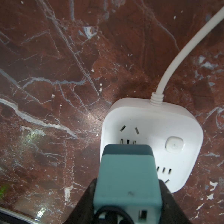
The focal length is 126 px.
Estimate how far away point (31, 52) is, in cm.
13.3
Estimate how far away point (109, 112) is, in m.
0.12
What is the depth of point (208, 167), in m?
0.16
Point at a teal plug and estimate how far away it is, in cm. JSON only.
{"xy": [127, 171], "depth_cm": 8.4}
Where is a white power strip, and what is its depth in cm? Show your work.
Location: (174, 124)
Edge pixels: (105, 117), (196, 158)
Apparent span = √((196 − 105)² + (158 − 117)²) = 100 px
Actual span ≈ 9.8 cm
Distance from the camera = focal length × actual span / apparent span = 126 × 9.8 / 100 = 12.3 cm
